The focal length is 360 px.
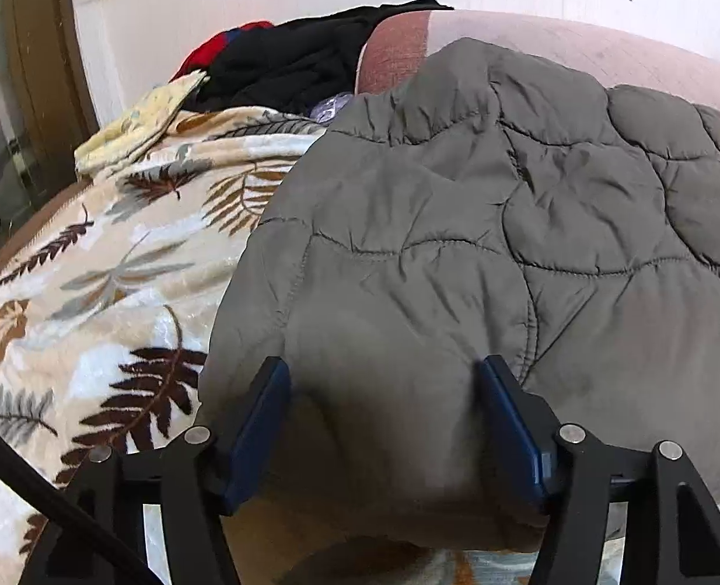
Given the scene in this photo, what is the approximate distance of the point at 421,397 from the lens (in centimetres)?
10.3

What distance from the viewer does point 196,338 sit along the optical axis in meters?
0.220

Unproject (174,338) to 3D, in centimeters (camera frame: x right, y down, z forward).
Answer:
(-12.4, 3.2, 21.5)

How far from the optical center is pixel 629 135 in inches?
6.07

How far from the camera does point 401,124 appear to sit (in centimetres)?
20.7

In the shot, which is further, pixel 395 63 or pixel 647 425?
pixel 395 63

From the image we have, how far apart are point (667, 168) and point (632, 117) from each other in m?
0.052

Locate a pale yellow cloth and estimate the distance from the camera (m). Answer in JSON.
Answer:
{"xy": [142, 131], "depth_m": 0.502}

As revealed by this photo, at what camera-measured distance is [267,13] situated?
22.71 inches

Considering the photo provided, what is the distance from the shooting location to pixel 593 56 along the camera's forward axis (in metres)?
0.307

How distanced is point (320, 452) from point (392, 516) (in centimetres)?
3.2

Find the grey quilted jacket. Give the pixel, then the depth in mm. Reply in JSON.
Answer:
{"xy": [503, 241], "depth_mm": 125}

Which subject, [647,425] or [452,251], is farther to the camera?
[452,251]

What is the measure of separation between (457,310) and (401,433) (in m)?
0.044

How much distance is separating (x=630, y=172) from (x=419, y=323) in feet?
0.428

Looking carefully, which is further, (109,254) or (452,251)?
(109,254)

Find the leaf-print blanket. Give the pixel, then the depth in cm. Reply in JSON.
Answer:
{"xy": [95, 288], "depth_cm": 28.3}

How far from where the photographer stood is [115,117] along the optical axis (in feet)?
2.641

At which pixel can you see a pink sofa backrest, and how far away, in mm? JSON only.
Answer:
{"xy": [620, 55], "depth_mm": 297}

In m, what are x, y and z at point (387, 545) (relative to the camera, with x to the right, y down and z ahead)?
(0.010, 0.113, 0.131)

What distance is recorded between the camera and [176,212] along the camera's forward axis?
357mm
